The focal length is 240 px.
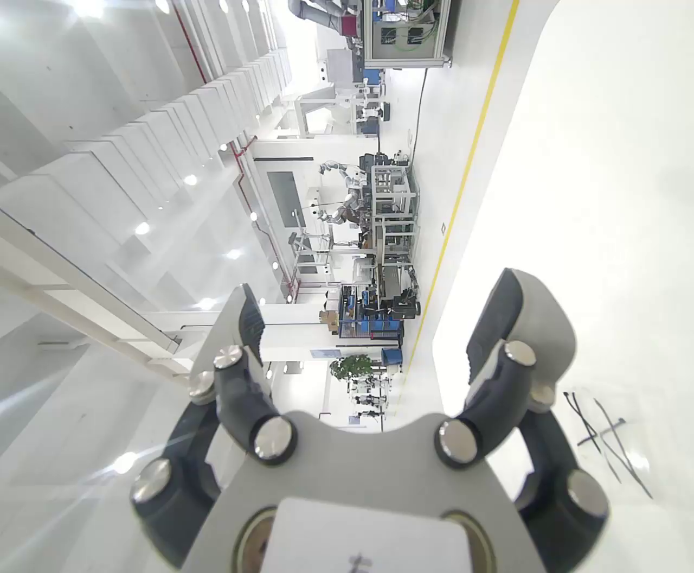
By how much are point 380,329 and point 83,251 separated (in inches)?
194.61

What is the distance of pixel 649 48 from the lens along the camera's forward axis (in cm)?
21.0

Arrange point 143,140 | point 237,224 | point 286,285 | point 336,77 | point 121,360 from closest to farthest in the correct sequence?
point 143,140
point 121,360
point 336,77
point 237,224
point 286,285

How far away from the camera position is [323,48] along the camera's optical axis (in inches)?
214.44

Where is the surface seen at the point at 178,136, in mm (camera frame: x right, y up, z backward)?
(-2956, 2048, -3761)

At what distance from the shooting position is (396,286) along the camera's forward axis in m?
4.84

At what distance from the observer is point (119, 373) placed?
4.27 m

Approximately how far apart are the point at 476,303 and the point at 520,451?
286 millimetres

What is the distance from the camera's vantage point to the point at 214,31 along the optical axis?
4679 millimetres

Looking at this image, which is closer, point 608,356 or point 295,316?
point 608,356

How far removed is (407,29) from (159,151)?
366.0 cm

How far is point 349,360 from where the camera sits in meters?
6.14

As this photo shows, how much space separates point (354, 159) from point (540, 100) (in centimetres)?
678.0

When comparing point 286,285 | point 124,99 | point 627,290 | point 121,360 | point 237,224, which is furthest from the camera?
point 286,285

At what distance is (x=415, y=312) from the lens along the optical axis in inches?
171.90

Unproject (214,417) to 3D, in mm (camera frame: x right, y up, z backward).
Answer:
(-50, -48, -78)

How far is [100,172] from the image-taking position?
9.321ft

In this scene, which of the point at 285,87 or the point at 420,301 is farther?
the point at 285,87

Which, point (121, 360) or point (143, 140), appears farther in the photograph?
point (121, 360)

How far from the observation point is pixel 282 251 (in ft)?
25.18

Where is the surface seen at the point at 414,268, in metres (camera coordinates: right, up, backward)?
(0.887, -0.016, -4.614)

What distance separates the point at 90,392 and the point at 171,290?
6.338 feet

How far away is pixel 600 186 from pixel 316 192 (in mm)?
6973
